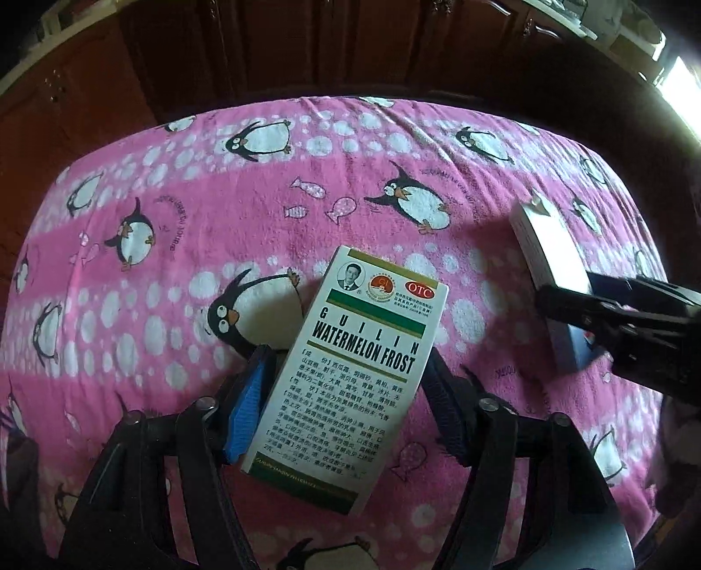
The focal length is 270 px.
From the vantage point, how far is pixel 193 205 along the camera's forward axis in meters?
0.151

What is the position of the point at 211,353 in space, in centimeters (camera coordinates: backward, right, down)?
(-12.0, -6.7, 3.3)

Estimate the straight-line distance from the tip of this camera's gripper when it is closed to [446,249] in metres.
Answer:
0.083

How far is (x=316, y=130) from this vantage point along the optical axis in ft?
0.601

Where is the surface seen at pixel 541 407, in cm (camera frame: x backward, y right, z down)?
(-11.6, 11.2, 6.9)

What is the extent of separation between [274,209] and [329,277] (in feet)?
0.231

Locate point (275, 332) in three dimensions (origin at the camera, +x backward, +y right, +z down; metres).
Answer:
(-0.126, -0.035, 0.021)

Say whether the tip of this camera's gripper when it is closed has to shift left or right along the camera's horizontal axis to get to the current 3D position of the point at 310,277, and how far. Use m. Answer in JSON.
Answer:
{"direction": "left", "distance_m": 0.019}

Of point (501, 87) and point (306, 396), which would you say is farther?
point (501, 87)

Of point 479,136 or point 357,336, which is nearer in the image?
point 357,336

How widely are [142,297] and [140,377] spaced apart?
0.047 m

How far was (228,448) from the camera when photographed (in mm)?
62

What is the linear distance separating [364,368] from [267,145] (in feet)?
0.551

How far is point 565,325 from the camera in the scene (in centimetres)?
11.5

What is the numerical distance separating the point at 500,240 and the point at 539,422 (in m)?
0.124

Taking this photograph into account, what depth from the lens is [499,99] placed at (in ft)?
3.132

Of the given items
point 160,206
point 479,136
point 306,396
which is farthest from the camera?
point 479,136

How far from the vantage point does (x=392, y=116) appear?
19.7cm

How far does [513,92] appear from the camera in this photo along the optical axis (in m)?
0.892

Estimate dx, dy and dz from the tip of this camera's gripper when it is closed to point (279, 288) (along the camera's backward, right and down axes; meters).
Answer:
(-0.004, -0.034, -0.034)

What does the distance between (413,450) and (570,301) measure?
10.3cm

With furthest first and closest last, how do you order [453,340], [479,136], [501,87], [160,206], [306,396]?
[501,87], [479,136], [160,206], [453,340], [306,396]

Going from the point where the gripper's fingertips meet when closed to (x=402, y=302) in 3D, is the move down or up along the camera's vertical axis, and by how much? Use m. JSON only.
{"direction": "up", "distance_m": 0.029}

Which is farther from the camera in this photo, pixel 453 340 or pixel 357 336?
pixel 453 340

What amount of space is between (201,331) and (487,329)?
0.497 ft

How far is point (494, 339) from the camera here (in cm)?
13.1

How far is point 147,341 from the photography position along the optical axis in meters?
0.118
